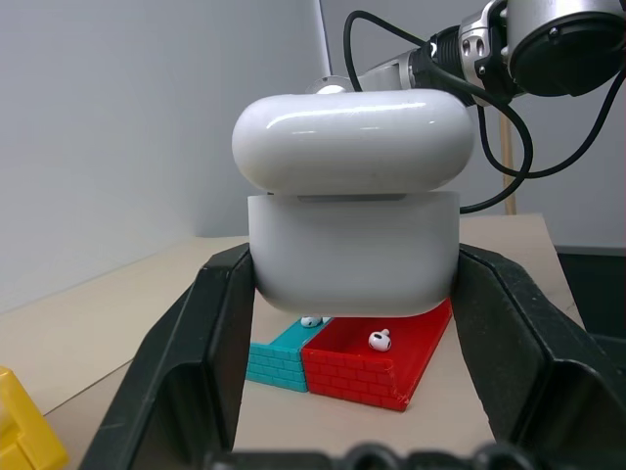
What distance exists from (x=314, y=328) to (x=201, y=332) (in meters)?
0.295

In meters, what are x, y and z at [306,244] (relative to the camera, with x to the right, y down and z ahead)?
(-0.001, 0.002, 0.088)

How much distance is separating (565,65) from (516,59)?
29 mm

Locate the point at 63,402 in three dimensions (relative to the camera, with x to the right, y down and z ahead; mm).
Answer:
(-207, 139, 314)

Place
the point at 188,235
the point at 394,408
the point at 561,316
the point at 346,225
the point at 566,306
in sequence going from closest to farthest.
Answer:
the point at 561,316 → the point at 346,225 → the point at 394,408 → the point at 566,306 → the point at 188,235

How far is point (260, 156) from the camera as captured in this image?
75mm

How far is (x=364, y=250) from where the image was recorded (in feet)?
0.285

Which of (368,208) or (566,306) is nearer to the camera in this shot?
(368,208)

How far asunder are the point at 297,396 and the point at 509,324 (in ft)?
0.741

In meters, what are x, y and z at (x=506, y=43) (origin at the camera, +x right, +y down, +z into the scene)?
(0.139, -0.138, 0.272)

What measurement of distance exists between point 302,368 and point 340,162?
224 millimetres

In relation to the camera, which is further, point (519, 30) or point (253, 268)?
point (519, 30)

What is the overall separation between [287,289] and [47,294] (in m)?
0.745

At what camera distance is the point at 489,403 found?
7.3 centimetres

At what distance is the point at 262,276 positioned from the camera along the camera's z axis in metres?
0.092

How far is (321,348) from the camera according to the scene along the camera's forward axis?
285 mm

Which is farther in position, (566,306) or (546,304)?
(566,306)

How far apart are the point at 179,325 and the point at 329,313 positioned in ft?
0.124

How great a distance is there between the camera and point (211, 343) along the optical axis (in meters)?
0.062

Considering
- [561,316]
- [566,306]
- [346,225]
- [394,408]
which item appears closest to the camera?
[561,316]

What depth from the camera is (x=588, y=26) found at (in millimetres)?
219

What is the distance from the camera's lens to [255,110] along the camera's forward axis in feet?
0.248

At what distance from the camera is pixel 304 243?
88 millimetres
